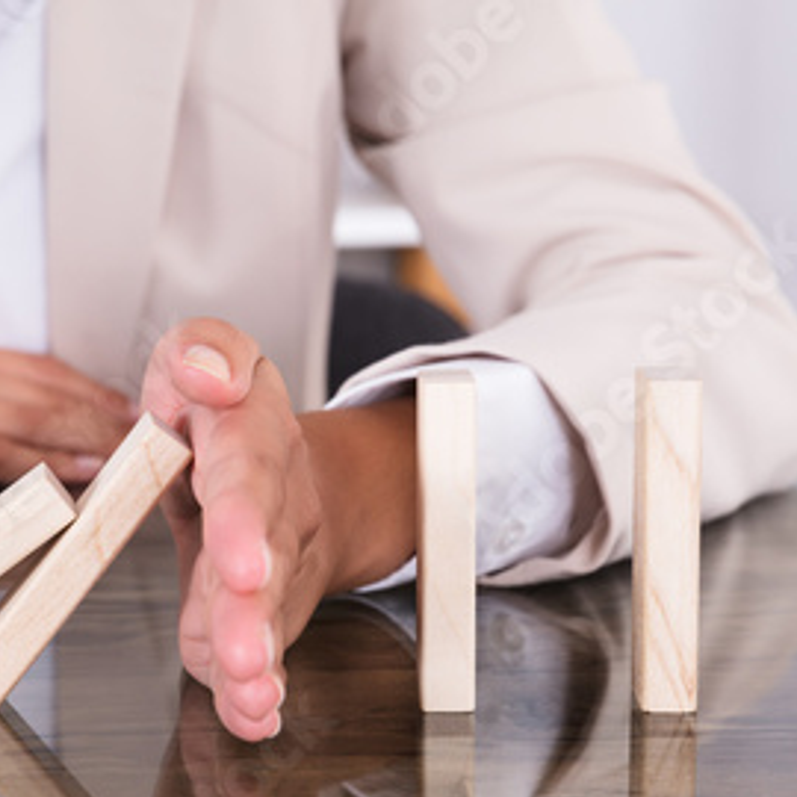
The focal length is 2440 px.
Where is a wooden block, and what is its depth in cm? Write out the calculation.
Pixel: (668, 541)
Endpoints: (665, 712), (668, 373)
Size in the image = √((668 − 665)² + (712 − 373)²) = 339 px
Actual size ≈ 7.5 cm
Distance = focal length × actual size ÷ size in the image = 2440 × 7.5 ÷ 339 = 54.0 cm
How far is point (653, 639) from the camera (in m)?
0.535
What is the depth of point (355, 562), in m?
0.616
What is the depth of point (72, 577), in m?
0.532
